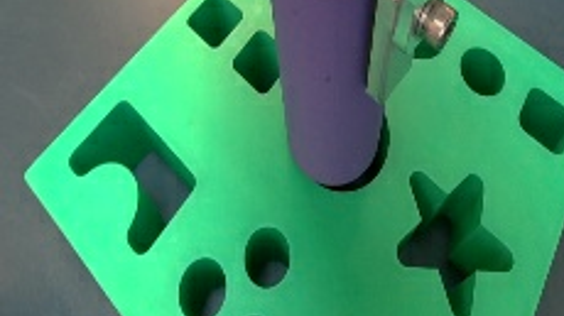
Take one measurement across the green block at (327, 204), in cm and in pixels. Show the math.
Physical size ≈ 25.1 cm
Endpoints: (75, 122), (546, 277)
Apparent size = √((546 − 75)² + (277 − 122)²) = 496 px
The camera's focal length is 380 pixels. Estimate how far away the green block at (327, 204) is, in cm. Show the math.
Distance from the camera = focal length × physical size / apparent size = 380 × 25.1 / 496 = 19.2 cm
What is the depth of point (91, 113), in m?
0.213
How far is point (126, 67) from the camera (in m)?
0.225
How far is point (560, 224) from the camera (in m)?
0.193
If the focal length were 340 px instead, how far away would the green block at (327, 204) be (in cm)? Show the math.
Distance from the camera = focal length × physical size / apparent size = 340 × 25.1 / 496 = 17.2 cm
